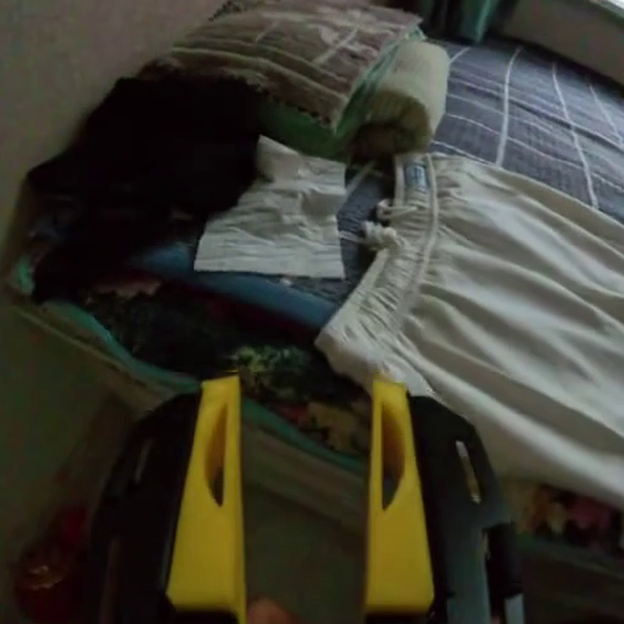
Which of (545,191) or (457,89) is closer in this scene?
(545,191)

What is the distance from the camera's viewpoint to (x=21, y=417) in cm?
50.4

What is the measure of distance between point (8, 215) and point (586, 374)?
0.70 metres

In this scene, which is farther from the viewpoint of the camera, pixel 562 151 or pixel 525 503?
pixel 562 151

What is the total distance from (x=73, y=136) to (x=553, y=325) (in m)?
0.65

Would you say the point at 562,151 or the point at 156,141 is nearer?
the point at 156,141

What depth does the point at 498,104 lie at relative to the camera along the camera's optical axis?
80.4 cm

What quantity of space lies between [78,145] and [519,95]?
1.09 meters

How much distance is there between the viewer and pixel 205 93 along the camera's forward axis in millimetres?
437

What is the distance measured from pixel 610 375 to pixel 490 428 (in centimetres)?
15.7

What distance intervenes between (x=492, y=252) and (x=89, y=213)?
437 millimetres

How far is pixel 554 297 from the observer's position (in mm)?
337

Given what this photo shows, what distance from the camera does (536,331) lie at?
30.8cm

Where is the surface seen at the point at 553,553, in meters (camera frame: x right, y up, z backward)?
(0.236, -0.218, -0.258)

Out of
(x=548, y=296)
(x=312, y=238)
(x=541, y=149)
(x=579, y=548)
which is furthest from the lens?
(x=541, y=149)

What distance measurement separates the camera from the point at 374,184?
1.645ft

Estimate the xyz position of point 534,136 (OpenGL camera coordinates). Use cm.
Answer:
(48.5, 40.6, -70.2)

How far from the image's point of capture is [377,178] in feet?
1.68

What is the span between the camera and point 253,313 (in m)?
0.34

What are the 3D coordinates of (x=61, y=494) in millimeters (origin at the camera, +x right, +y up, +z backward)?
(-542, -366, -615)

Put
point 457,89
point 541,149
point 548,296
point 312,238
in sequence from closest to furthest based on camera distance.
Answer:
point 548,296, point 312,238, point 541,149, point 457,89

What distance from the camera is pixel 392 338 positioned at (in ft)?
1.00

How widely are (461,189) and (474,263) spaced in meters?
0.15
